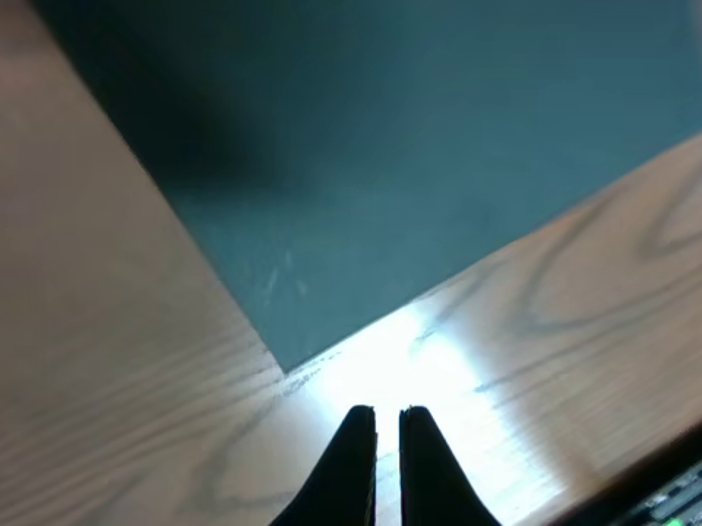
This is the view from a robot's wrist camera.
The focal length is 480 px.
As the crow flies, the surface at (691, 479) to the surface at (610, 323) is 139 mm.
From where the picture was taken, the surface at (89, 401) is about 240 mm away.
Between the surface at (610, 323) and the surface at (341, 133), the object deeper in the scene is the surface at (610, 323).
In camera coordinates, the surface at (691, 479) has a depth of 312 mm.
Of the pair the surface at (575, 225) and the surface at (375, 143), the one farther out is the surface at (575, 225).
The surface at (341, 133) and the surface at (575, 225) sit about 182 mm from each other.
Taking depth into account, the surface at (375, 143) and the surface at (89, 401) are 193 mm apart.
